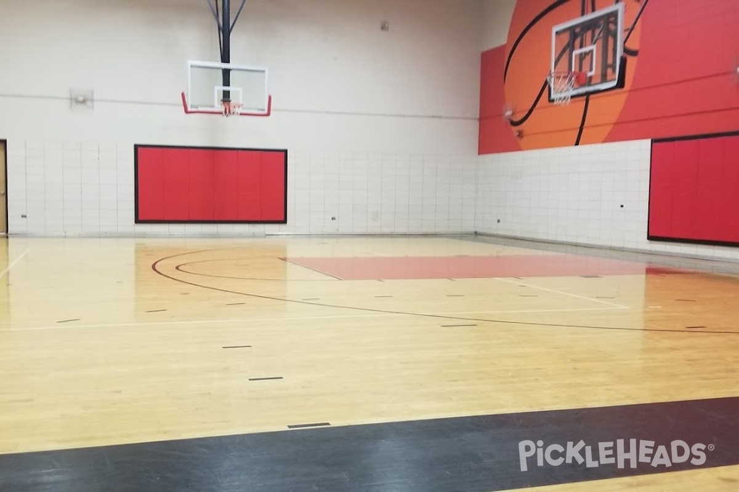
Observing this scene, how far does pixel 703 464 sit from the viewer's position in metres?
2.39

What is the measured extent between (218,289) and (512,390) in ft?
13.1

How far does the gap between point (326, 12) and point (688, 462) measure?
583 inches

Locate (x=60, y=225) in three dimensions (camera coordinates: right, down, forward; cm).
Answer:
(-655, -44, 1434)

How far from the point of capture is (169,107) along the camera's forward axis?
14688mm

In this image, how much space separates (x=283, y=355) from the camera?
396 centimetres

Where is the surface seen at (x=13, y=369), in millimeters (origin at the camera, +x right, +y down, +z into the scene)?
(-1848, 644, 3516)

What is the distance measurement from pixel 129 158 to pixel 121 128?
65cm

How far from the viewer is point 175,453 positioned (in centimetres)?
241

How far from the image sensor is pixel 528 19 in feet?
49.3

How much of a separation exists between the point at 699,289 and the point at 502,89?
32.1 ft

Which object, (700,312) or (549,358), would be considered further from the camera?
(700,312)

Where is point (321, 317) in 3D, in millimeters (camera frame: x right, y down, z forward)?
(-367, 552, 5211)

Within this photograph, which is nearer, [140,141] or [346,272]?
[346,272]

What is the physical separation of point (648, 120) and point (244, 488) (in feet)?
38.0

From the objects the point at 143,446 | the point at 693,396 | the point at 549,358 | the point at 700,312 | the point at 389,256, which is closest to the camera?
the point at 143,446

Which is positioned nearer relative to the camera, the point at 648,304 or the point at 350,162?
the point at 648,304

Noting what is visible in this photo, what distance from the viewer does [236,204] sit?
606 inches

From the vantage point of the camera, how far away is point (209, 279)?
7449 millimetres

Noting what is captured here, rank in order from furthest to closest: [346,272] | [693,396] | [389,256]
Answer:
[389,256]
[346,272]
[693,396]

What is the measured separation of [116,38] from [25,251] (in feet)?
19.1

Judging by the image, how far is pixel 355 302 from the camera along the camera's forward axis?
5961mm

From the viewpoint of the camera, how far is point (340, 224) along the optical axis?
53.3ft
